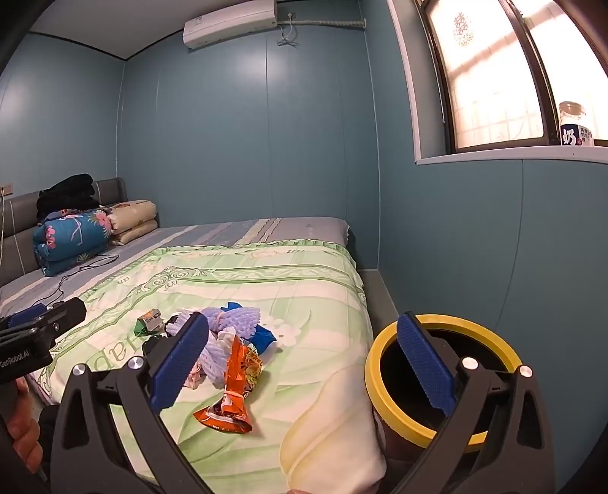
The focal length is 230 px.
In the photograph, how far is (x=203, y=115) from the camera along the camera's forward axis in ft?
5.624

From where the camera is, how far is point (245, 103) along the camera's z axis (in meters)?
1.662

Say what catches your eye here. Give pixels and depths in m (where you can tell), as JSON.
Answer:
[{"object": "yellow-rimmed bin", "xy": [374, 399], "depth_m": 0.232}, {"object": "orange wrapper", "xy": [235, 383], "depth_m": 0.260}, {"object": "jar", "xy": [573, 125]}]

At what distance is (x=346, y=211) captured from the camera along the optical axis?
1843mm

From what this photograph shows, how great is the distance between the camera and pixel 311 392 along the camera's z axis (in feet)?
0.924

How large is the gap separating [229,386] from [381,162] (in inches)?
68.94

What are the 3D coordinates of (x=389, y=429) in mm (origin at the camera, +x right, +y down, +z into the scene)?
(112, 238, 220)

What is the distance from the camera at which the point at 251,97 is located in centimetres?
164.2

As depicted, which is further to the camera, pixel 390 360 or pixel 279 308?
pixel 279 308

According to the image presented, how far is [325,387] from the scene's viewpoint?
0.291 meters

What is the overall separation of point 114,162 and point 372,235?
286.9cm

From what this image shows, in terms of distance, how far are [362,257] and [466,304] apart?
1.389 m

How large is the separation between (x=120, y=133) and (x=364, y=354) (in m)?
3.012

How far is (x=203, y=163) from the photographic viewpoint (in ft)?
6.060

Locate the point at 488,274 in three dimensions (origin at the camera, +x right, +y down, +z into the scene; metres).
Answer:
(0.467, 0.068, 0.448)

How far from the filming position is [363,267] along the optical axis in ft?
6.440

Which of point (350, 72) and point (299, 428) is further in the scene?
point (350, 72)
